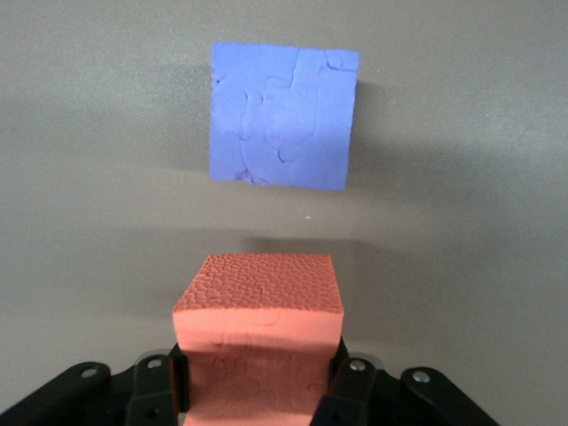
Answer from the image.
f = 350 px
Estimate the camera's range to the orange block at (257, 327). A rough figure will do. approx. 12cm
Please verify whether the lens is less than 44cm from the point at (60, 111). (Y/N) Y
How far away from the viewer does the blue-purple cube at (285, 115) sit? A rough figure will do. approx. 15cm
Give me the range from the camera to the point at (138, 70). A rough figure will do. approx. 20cm
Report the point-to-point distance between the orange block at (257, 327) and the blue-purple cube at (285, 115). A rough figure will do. approx. 9cm
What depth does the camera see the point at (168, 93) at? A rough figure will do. approx. 20cm
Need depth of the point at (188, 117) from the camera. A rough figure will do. approx. 20cm
